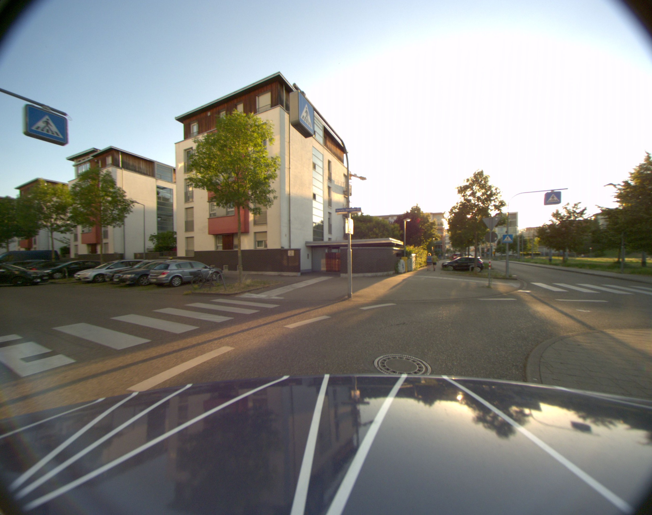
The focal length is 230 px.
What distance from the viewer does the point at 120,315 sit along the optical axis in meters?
7.03

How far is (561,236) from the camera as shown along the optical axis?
31852mm

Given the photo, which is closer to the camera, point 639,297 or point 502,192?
point 639,297

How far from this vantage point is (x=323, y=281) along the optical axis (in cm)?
1434

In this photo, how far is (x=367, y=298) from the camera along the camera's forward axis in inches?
387

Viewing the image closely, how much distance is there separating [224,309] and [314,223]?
14451mm

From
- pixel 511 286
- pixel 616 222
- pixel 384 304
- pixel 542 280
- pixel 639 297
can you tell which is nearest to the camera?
pixel 384 304

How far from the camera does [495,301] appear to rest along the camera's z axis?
9.38 m

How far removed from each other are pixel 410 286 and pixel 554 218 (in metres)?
35.7

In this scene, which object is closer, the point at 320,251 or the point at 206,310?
the point at 206,310

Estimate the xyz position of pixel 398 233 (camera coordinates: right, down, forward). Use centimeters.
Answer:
(879, -329, 2832)

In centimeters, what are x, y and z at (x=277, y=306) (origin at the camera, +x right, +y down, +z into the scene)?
(-184, 172, 848)

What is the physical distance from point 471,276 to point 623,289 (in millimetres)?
7152

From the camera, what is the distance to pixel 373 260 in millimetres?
15306

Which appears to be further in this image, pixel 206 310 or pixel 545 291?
pixel 545 291

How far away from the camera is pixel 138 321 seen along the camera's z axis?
6422mm

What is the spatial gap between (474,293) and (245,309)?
1045cm

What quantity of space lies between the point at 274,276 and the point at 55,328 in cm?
1180

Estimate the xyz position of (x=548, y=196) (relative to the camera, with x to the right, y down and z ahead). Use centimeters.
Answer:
(1473, -424, 1525)

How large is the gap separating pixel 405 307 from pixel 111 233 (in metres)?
35.6

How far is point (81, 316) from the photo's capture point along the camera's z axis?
7.01 metres

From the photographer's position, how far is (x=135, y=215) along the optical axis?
29.8 m

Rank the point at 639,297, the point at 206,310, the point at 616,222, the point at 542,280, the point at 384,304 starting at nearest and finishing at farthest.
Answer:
the point at 206,310, the point at 384,304, the point at 639,297, the point at 542,280, the point at 616,222
